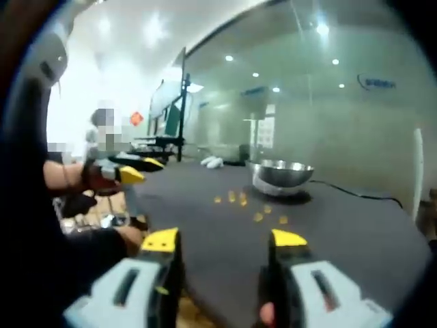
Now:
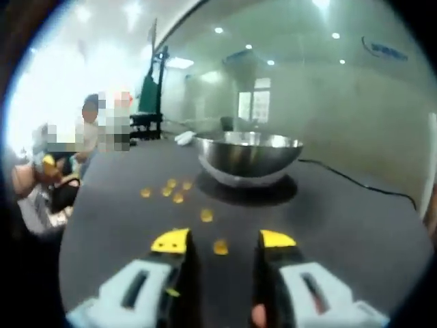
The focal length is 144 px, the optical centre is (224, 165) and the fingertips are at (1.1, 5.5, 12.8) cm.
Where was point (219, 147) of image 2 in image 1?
[265, 170]
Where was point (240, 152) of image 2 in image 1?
[274, 173]
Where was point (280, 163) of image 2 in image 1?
[299, 181]
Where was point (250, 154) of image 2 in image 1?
[280, 174]
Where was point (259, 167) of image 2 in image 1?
[287, 182]
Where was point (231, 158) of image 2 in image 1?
[272, 176]
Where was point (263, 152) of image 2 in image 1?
[289, 173]
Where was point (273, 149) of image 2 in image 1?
[294, 171]
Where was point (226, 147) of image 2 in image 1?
[267, 169]
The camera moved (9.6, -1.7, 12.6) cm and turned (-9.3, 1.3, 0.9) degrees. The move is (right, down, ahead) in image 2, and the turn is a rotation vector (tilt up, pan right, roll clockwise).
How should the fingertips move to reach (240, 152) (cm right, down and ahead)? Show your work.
Match in image 1: (274, 173)
Lens distortion: too large to triangulate
Estimated depth ≈ 17.4 cm
Right of the camera = (x − centre x) × depth ÷ focal length = (240 − 224) × 17.4 ÷ 144 = 1.9 cm
Down from the camera = (y − centre y) × depth ÷ focal length = (152 − 165) × 17.4 ÷ 144 = -1.6 cm
From the fingertips = (right, down, depth) − fingertips = (1.9, -1.6, 17.4) − (1.1, 5.5, 12.8) = (0.8, -7.1, 4.6) cm
Between the fingers? no
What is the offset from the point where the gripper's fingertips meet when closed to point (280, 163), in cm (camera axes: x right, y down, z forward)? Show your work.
Match in image 1: (299, 181)
Lens distortion: too large to triangulate
Estimated depth ≈ 18.0 cm
Right of the camera ≈ 7.5 cm
Down from the camera ≈ -0.3 cm
From the fingertips = (right, down, depth) − fingertips = (7.5, -0.3, 18.0) − (1.1, 5.5, 12.8) = (6.4, -5.8, 5.2) cm
Between the fingers? no
